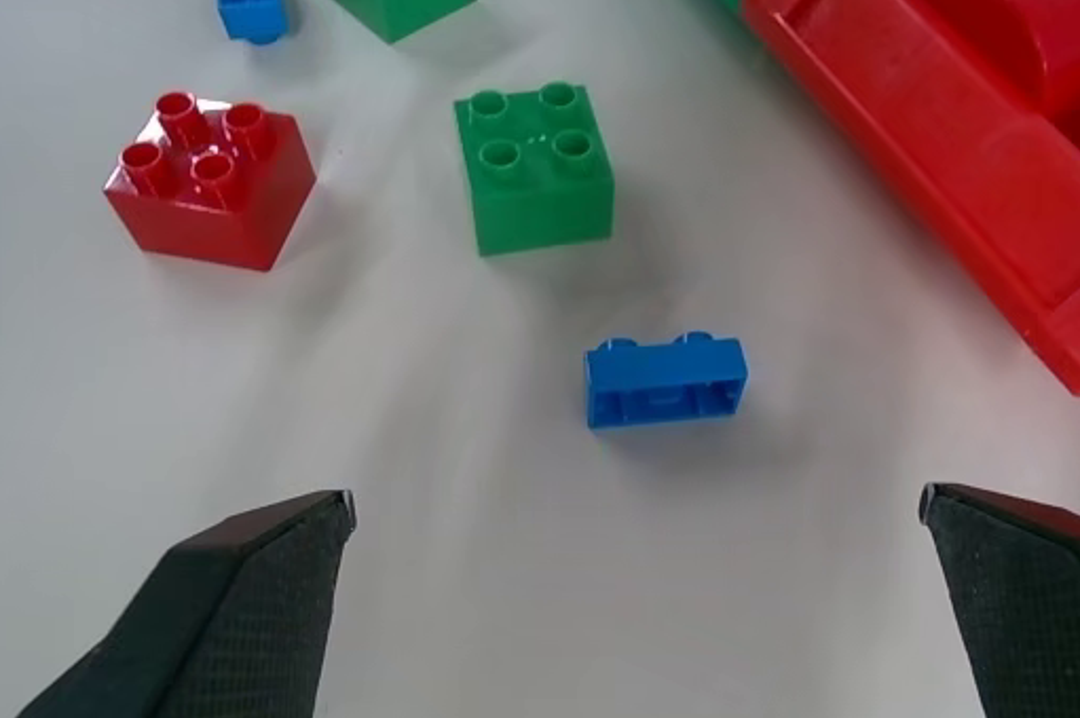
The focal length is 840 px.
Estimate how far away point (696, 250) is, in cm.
20.2
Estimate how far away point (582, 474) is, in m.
0.174
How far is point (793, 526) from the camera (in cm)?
16.9
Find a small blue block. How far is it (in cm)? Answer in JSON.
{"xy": [666, 379], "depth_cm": 16.7}
